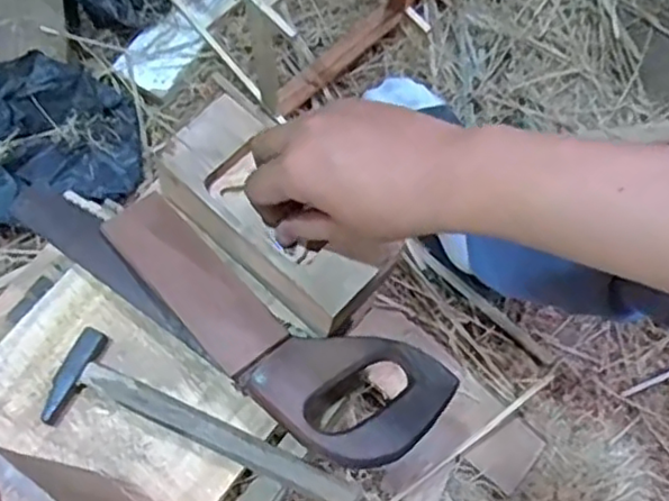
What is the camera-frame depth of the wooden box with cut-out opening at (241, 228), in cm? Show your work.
Edges: (182, 127), (366, 299)
Physical span parallel to the image plane ≈ 17.8 cm
Span in the image = √((366 − 182)² + (299 − 127)²) = 252 px
Focal length ≈ 710 px
Depth = focal length × physical span ÷ span in the image = 710 × 17.8 ÷ 252 = 50.2 cm
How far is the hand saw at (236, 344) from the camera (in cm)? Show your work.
Edges: (19, 193), (428, 432)
Physical span parallel to the image plane ≈ 33.0 cm
Span in the image = √((428 − 19)² + (432 − 193)²) = 474 px
Depth = focal length × physical span ÷ span in the image = 710 × 33.0 ÷ 474 = 49.4 cm
